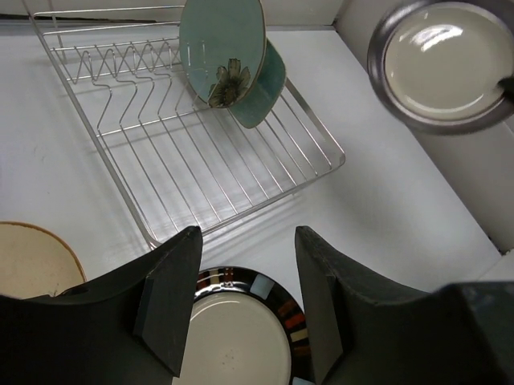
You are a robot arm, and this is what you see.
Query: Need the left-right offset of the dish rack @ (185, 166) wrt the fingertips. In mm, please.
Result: The lateral offset of the dish rack @ (185, 166) from the gripper fingertips is 108 mm to the left.
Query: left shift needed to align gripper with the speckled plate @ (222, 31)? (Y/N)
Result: Y
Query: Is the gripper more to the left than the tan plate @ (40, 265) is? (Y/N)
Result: N
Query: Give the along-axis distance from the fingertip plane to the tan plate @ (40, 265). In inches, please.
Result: Along the tool axis, the tan plate @ (40, 265) sits beyond the tool tip by 3.2 in.
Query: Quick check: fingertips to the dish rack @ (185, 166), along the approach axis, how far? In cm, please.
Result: The dish rack @ (185, 166) lies ahead of the gripper tips, along the gripper axis, by 26.2 cm.
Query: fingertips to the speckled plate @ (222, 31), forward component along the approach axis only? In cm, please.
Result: The gripper's remaining advance to be level with the speckled plate @ (222, 31) is 41.1 cm.
